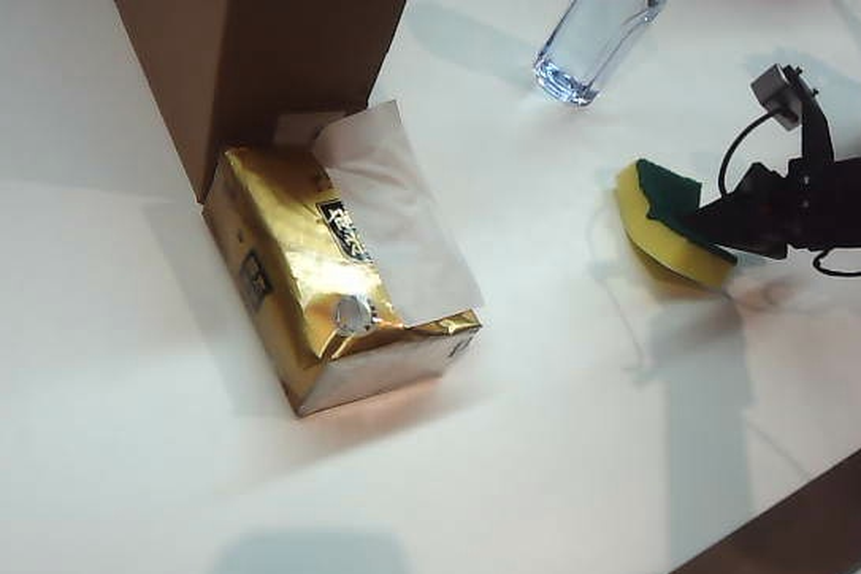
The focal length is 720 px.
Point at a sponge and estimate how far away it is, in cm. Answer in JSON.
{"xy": [658, 197], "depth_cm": 55.4}
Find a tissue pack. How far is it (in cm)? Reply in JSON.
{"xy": [341, 348], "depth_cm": 34.4}
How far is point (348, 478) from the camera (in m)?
0.378
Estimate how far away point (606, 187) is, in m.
0.584
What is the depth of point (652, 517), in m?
0.447
